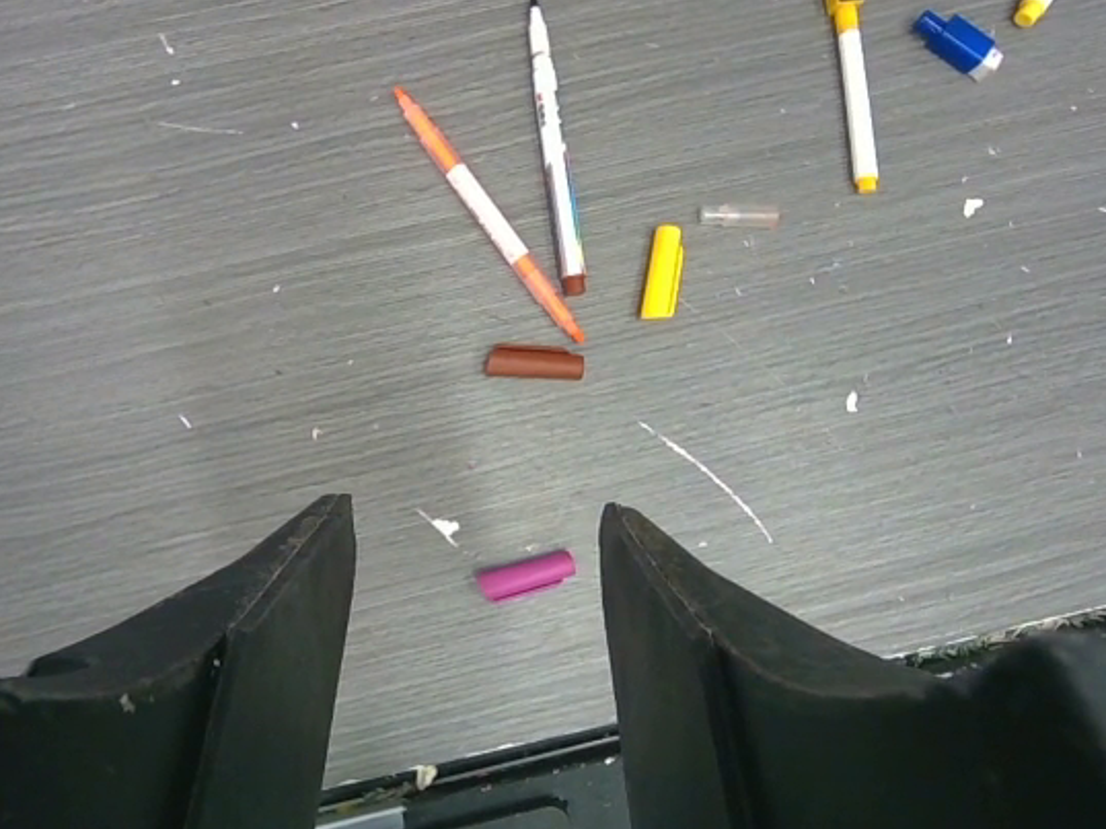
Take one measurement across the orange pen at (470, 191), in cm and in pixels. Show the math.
Real span ≈ 13.7 cm
Edges: (395, 90), (581, 341)
Span in the image = sqrt((581 - 395)^2 + (341 - 90)^2) = 312 px
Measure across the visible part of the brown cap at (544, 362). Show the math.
Real span ≈ 4.0 cm
Edges: (488, 359), (582, 364)
Span in the image = sqrt((582 - 488)^2 + (364 - 359)^2) = 94 px
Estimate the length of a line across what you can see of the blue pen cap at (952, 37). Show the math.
Real span ≈ 4.0 cm
Edges: (922, 16), (996, 68)
Span in the image = sqrt((996 - 922)^2 + (68 - 16)^2) = 90 px
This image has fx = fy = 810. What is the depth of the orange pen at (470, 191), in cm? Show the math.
Depth = focal length * real span / span in the image = 810 * 13.7 / 312 = 35.6 cm
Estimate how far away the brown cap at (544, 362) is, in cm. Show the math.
Depth = focal length * real span / span in the image = 810 * 4.0 / 94 = 34.5 cm
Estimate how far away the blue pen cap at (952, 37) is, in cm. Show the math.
Depth = focal length * real span / span in the image = 810 * 4.0 / 90 = 36.0 cm
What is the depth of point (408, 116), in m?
0.35
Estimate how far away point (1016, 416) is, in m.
0.36
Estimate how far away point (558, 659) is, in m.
0.35
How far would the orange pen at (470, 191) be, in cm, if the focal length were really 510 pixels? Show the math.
Depth = focal length * real span / span in the image = 510 * 13.7 / 312 = 22.4 cm
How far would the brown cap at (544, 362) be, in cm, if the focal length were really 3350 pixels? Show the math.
Depth = focal length * real span / span in the image = 3350 * 4.0 / 94 = 142.6 cm
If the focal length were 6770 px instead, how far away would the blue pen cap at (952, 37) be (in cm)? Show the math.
Depth = focal length * real span / span in the image = 6770 * 4.0 / 90 = 300.9 cm
